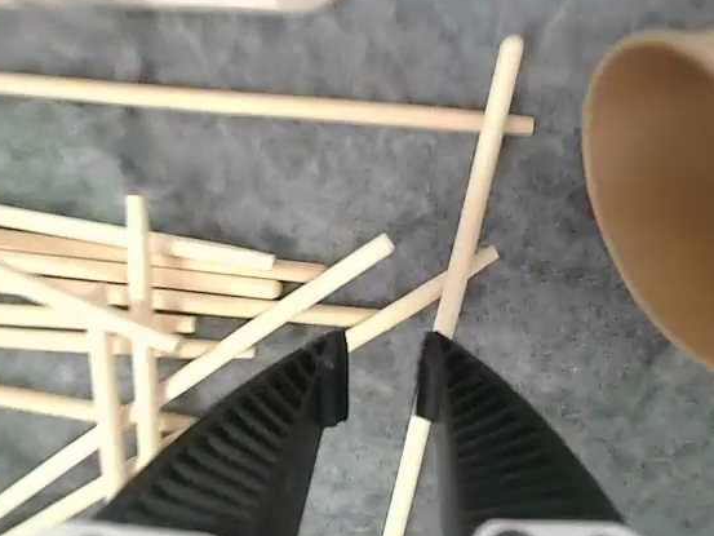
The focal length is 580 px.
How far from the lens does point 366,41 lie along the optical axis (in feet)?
0.52

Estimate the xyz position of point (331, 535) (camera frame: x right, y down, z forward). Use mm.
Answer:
(-7, 78, 174)

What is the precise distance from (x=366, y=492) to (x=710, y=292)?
10.6 centimetres

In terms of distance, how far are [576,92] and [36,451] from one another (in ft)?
0.61

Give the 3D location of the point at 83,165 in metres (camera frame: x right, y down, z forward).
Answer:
(-0.077, -0.029, 0.168)

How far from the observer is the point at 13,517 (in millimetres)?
183

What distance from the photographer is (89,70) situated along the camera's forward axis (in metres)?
0.16

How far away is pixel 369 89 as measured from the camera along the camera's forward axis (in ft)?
0.52

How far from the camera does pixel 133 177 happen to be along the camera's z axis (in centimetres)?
16.7

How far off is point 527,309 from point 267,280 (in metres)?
0.07

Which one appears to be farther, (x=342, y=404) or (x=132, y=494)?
(x=342, y=404)

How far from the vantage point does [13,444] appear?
0.18 metres

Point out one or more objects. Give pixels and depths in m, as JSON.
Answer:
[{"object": "long chopstick", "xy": [479, 182], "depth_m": 0.156}]

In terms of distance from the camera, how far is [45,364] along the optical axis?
17.6 cm

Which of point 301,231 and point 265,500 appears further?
point 301,231

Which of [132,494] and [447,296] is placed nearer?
[132,494]

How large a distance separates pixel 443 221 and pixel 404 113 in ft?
0.10

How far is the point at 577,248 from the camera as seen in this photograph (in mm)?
160
